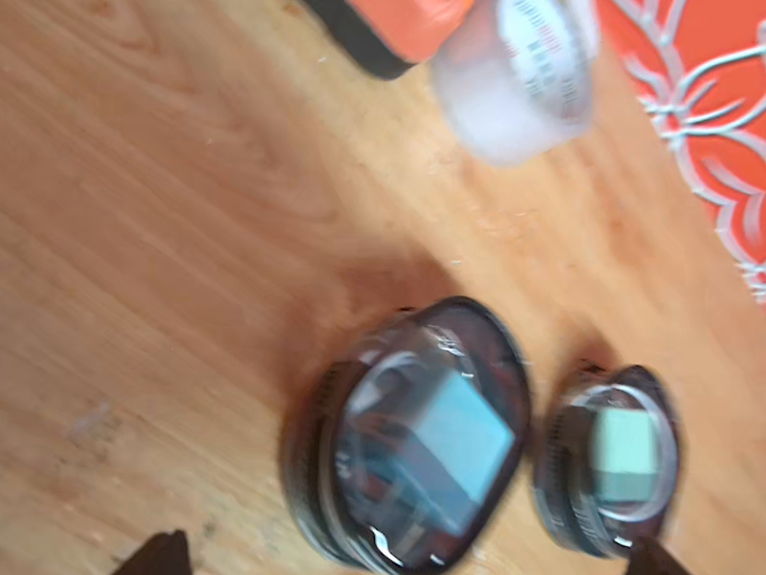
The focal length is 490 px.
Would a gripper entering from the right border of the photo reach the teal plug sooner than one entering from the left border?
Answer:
yes
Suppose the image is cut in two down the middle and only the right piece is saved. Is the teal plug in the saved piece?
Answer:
yes
